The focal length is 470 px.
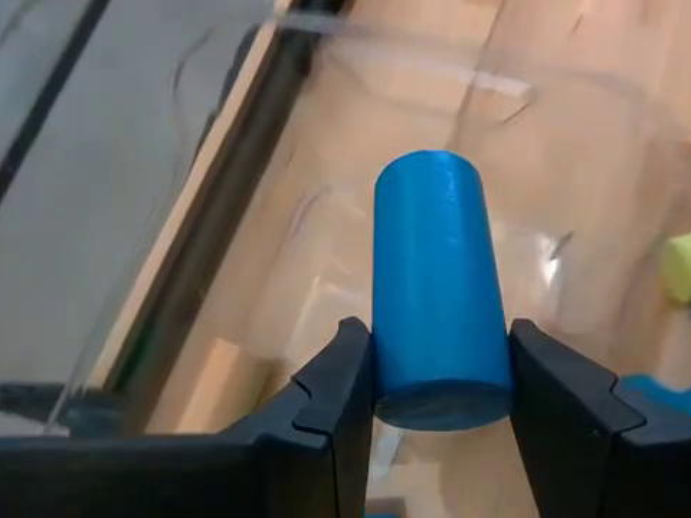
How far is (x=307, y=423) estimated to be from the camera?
61mm

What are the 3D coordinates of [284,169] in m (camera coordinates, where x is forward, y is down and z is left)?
(0.274, -0.052, 0.034)

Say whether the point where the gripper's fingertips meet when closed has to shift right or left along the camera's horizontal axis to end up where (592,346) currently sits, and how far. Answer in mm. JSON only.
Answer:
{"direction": "right", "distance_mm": 93}

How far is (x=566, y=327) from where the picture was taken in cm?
21.0

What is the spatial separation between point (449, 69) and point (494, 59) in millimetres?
26

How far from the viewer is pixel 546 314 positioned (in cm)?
21.3

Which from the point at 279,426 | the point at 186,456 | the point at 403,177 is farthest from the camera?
the point at 403,177

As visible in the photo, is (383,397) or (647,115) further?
(647,115)

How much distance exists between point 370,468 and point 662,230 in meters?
0.18

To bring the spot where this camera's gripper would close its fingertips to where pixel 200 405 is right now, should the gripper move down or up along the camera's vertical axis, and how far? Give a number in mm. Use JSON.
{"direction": "down", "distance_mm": 45}

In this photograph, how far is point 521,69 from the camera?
0.25m

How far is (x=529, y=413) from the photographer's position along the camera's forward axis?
0.268 ft

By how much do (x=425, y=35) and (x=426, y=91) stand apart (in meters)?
0.04

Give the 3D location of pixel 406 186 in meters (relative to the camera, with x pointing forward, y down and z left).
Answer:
(0.112, -0.018, -0.015)

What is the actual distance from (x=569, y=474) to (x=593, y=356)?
0.16 m

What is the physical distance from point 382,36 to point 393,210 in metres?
0.21

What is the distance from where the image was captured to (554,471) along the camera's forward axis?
2.82 inches

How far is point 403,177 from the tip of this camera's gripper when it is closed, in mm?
41

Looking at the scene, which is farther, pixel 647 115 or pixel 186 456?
pixel 647 115

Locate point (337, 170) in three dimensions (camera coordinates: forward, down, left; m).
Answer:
(0.264, -0.050, 0.004)

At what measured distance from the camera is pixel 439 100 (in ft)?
0.85

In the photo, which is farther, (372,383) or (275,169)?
(275,169)

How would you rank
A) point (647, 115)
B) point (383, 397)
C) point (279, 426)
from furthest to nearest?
point (647, 115) > point (383, 397) > point (279, 426)

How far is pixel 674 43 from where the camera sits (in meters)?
0.23

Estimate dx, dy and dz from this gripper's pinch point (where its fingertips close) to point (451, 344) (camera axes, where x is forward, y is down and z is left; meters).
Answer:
(-0.023, -0.004, 0.002)

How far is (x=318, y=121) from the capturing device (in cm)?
27.6

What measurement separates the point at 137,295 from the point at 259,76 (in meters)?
0.14
